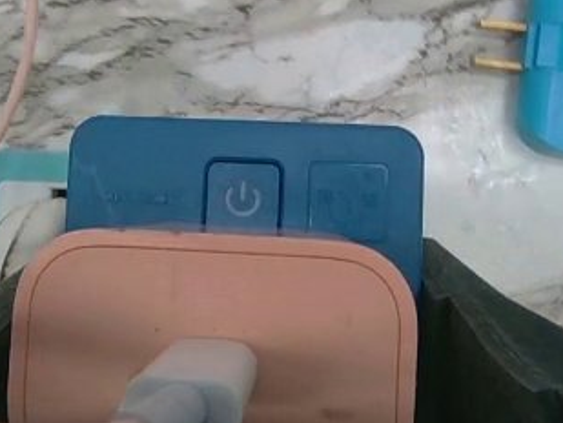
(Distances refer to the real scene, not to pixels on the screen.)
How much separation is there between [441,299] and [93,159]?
2.36 inches

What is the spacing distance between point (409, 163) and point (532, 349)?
0.039 m

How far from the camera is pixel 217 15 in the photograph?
0.774 feet

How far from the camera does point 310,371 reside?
0.096 metres

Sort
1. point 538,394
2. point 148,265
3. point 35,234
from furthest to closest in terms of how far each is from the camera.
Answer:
point 35,234 → point 148,265 → point 538,394

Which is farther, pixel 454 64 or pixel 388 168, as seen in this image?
pixel 454 64

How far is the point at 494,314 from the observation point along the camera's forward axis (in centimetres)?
10.1

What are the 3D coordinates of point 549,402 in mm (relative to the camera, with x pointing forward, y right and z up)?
(70, 26, -18)

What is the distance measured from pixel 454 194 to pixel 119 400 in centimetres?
16.0

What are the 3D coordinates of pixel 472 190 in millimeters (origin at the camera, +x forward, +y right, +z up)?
(233, 62, 7)

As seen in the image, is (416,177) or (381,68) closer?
(416,177)

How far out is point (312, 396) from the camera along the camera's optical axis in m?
0.096

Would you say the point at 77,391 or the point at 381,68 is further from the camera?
the point at 381,68

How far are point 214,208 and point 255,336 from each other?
27 millimetres

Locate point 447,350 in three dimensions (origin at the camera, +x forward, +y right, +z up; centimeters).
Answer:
(10.9, 2.5, -2.1)

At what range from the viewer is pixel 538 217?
0.764 feet

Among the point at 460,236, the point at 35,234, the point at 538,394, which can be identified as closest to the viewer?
the point at 538,394

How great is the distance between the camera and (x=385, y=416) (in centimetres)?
9.6

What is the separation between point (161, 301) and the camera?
97mm

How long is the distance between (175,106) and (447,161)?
0.299ft

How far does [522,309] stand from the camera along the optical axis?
0.341 ft

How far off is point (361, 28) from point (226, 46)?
0.148ft

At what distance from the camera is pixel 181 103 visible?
236 mm
